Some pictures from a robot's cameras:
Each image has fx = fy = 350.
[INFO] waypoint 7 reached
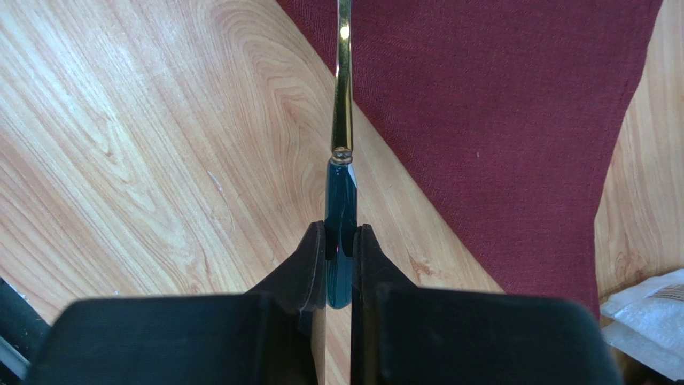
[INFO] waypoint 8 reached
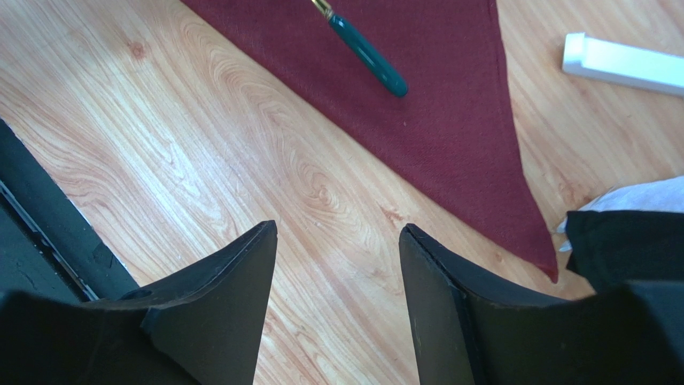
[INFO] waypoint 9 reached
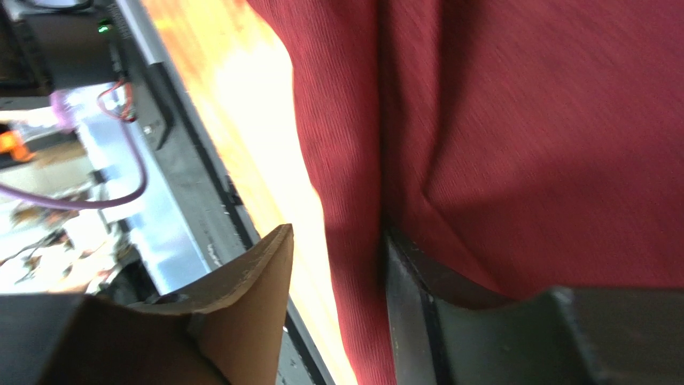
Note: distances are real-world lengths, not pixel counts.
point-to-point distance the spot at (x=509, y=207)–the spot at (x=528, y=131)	3 centimeters.
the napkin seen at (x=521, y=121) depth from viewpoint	10 centimeters.
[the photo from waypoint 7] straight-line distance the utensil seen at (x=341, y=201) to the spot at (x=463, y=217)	13 centimeters.
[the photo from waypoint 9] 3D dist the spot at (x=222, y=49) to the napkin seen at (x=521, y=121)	18 centimeters.
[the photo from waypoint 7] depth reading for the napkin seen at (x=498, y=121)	21 centimeters.
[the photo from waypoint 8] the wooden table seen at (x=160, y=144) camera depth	29 centimeters.
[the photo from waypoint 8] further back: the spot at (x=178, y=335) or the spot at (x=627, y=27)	The spot at (x=627, y=27).
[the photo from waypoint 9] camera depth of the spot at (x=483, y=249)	13 centimeters.
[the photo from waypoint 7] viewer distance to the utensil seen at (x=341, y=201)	13 centimeters.
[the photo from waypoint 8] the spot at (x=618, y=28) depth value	36 centimeters.
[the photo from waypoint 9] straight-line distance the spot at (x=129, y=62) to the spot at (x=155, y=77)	4 centimeters.
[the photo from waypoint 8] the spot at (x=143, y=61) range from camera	29 centimeters.
